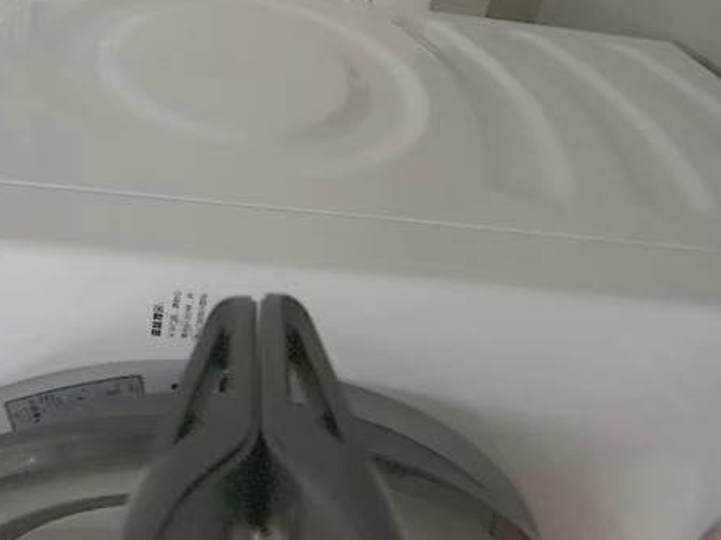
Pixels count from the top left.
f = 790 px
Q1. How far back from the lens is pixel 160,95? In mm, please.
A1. Approx. 498 millimetres.

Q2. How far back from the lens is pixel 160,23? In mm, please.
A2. Approx. 594 millimetres.

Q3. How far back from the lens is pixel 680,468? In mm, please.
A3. Approx. 513 millimetres.

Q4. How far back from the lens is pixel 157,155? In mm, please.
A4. Approx. 434 millimetres.

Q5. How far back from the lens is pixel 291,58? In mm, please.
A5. Approx. 589 millimetres.

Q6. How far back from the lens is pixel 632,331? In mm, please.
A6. Approx. 443 millimetres.

